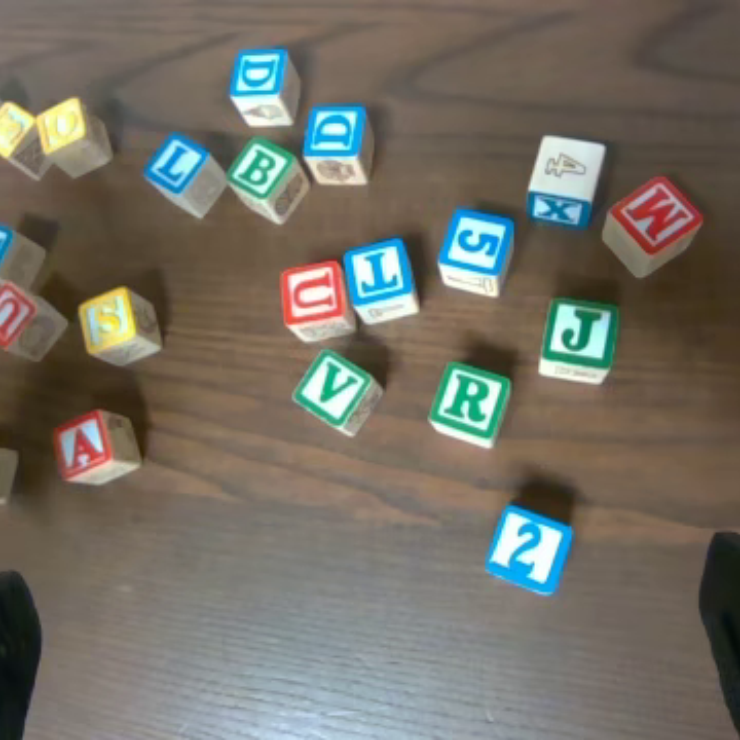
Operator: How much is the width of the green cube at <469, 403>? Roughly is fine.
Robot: 3 centimeters
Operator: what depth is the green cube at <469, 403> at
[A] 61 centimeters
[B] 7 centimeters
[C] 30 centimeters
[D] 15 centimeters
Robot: C
